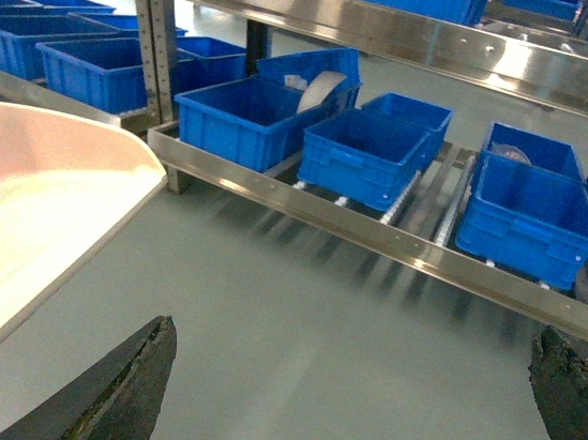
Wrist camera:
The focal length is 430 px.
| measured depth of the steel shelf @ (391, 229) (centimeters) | 117.3 |
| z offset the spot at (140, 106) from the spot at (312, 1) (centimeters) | 68.7 |
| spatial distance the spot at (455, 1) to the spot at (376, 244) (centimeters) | 64.1 |
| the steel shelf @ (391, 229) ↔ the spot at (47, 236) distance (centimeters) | 99.9 |
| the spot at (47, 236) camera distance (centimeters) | 26.6 |
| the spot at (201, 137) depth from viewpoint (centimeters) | 141.2 |
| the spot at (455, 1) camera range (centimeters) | 84.3 |
